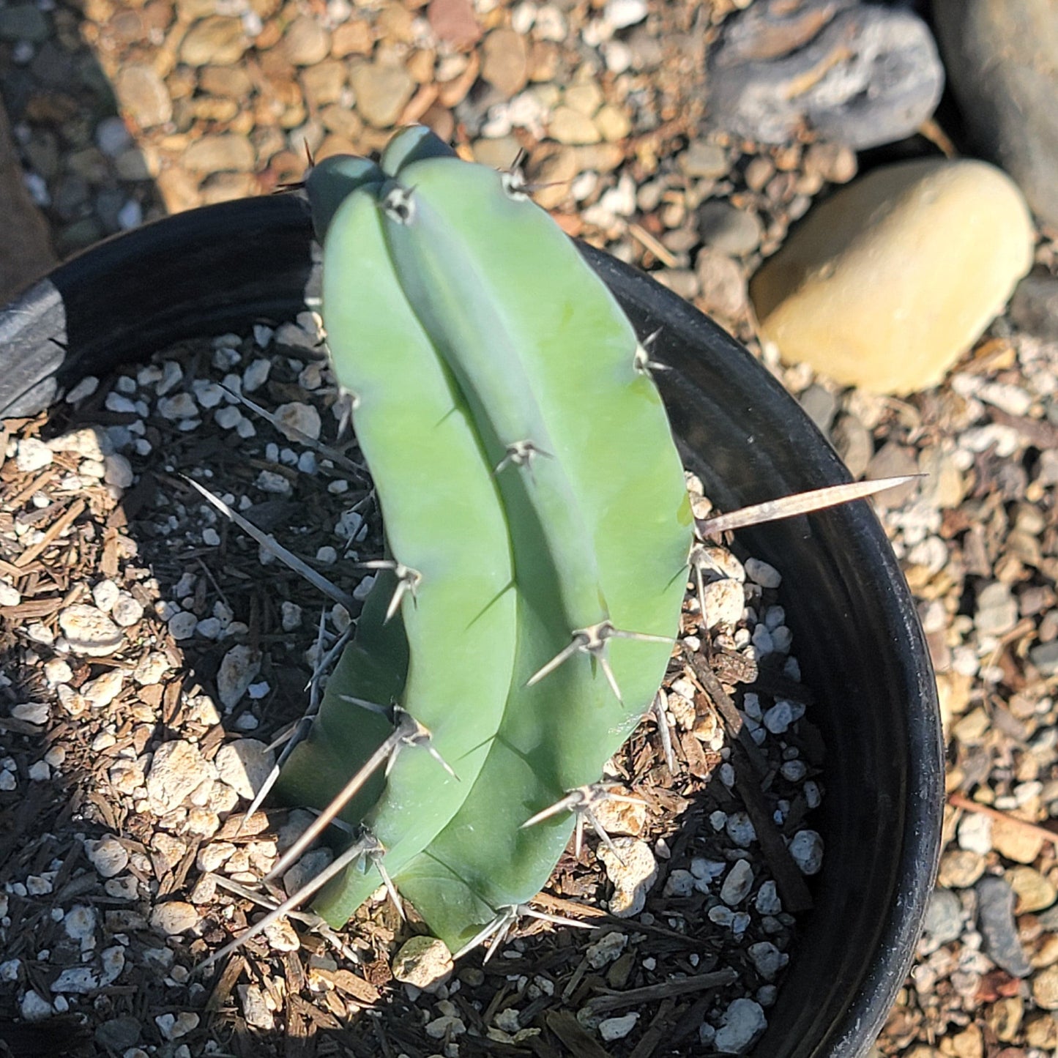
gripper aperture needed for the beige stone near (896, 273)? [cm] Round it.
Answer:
About 5 centimeters.
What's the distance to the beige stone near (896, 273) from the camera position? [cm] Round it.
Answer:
About 39 centimeters.
